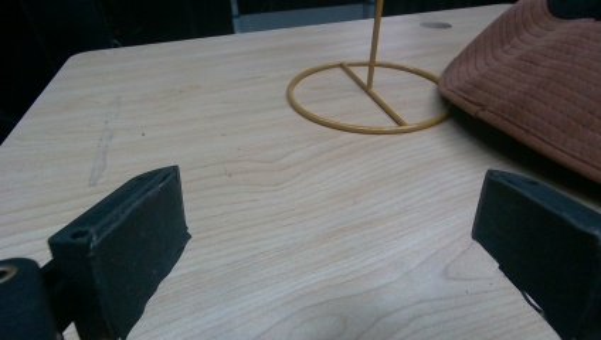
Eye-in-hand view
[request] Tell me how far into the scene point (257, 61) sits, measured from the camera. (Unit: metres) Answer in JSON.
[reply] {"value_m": 0.392}
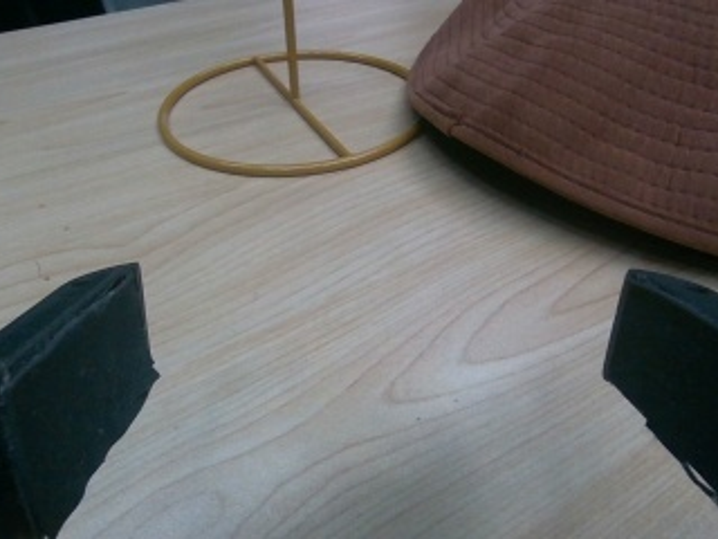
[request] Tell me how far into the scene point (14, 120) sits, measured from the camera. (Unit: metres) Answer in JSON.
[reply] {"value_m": 0.288}
